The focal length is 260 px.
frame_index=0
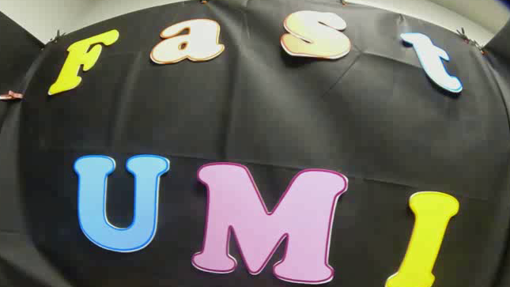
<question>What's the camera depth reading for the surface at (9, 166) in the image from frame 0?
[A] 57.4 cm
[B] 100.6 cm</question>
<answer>A</answer>
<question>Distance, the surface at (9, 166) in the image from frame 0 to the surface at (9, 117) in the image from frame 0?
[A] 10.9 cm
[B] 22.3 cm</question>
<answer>B</answer>
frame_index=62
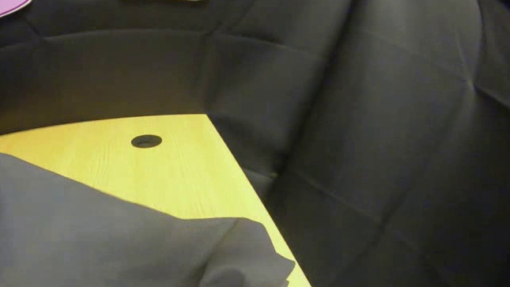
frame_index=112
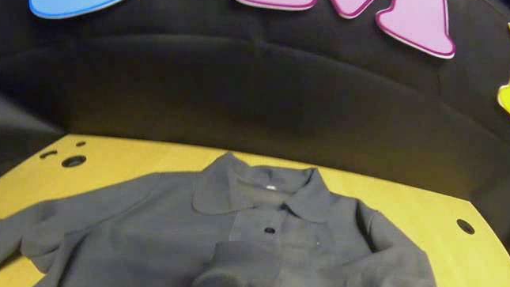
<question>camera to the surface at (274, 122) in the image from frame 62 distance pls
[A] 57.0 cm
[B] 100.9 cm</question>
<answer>A</answer>
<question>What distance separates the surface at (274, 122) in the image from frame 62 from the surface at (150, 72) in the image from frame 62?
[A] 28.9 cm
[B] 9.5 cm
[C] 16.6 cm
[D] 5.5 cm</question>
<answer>A</answer>
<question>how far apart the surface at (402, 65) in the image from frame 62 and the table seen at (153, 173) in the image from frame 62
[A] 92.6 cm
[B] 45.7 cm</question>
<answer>B</answer>
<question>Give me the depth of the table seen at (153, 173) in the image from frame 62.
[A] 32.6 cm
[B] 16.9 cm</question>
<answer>A</answer>
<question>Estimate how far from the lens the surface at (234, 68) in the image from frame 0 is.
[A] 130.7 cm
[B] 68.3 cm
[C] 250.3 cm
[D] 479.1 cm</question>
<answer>B</answer>
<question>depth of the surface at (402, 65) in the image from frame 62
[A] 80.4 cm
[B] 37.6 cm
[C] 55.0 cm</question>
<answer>B</answer>
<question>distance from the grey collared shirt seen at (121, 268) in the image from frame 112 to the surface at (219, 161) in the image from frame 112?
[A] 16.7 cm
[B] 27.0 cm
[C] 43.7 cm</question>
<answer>B</answer>
